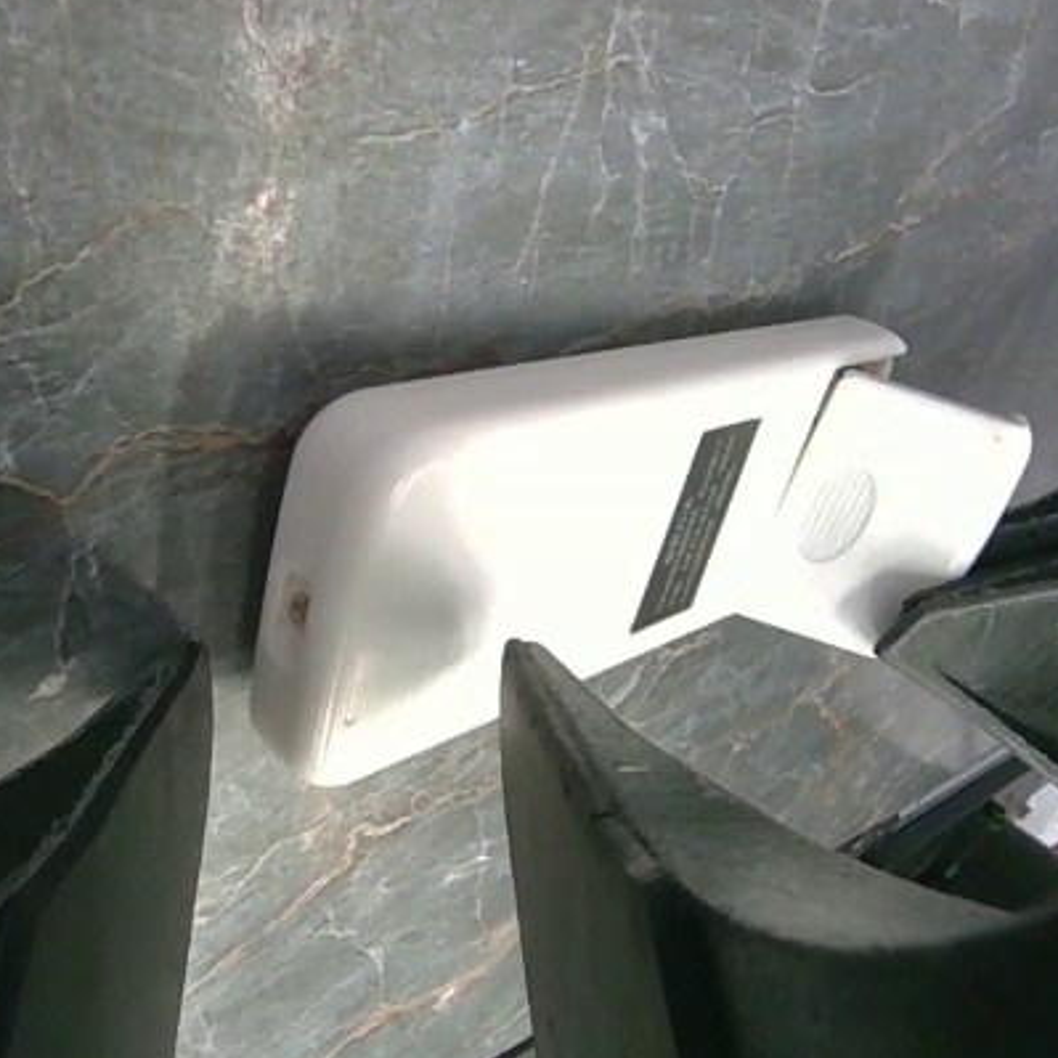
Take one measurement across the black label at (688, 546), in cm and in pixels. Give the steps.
Actual size: about 3.4 cm
Endpoints: (662, 618), (732, 426)
Size in the image = sqrt((732 - 662)^2 + (618 - 426)^2) = 204 px
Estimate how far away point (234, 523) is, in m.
0.14
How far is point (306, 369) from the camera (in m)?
0.14
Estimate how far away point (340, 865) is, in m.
0.20
